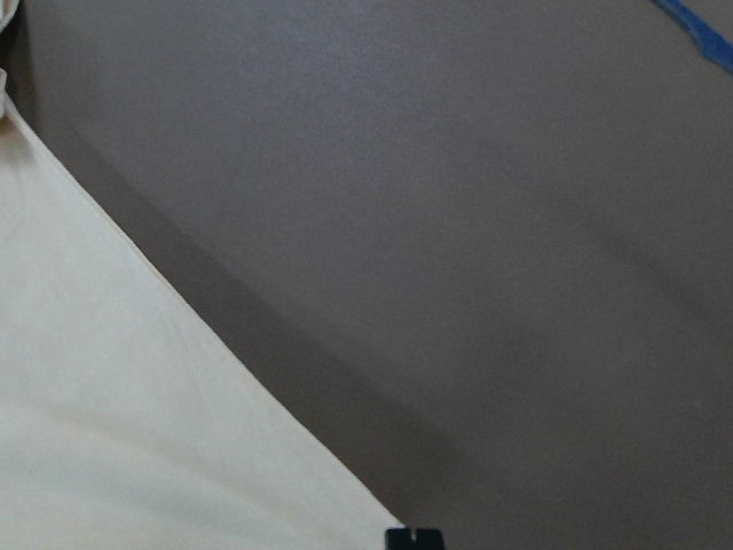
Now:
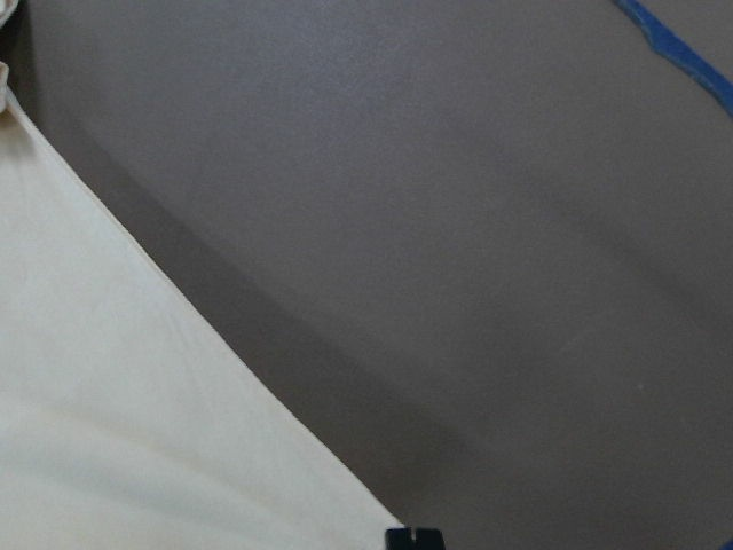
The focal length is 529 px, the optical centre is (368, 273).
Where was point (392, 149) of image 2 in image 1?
[428, 159]
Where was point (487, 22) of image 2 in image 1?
[525, 27]
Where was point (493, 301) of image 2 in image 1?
[539, 317]
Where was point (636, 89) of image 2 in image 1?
[684, 95]
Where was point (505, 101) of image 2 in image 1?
[546, 108]
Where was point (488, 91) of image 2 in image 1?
[528, 98]
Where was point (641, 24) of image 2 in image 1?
[688, 27]
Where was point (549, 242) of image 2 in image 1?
[597, 254]
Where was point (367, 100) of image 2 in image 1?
[401, 109]
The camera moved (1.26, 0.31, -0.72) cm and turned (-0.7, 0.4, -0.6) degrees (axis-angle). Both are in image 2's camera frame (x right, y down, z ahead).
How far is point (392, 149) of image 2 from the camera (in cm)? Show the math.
Same point in image 1: (428, 159)
Lens distortion: small
With the camera's turn undone = (428, 159) rotated by (0.7, -0.4, 0.6) degrees = (426, 153)
Parallax in x = 426 - 392 = 34 px
Pixels from centre = 426 - 368 = 58 px
Depth = (focal length × move right - pixels from centre × move ahead) / parallax = (529 × 1.26 - 58 × (-0.72)) / 34 = (666.54 - (-41.76)) / 34 = 708.3 / 34 = 20.8 cm
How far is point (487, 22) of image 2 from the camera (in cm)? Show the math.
Same point in image 1: (525, 27)
Lens distortion: small
With the camera's turn undone = (525, 27) rotated by (0.7, -0.4, 0.6) degrees = (524, 21)
Parallax in x = 524 - 487 = 37 px
Pixels from centre = 524 - 368 = 156 px
Depth = (focal length × move right - pixels from centre × move ahead) / parallax = (529 × 1.26 - 156 × (-0.72)) / 37 = (666.54 - (-112.32)) / 37 = 778.86 / 37 = 21.1 cm
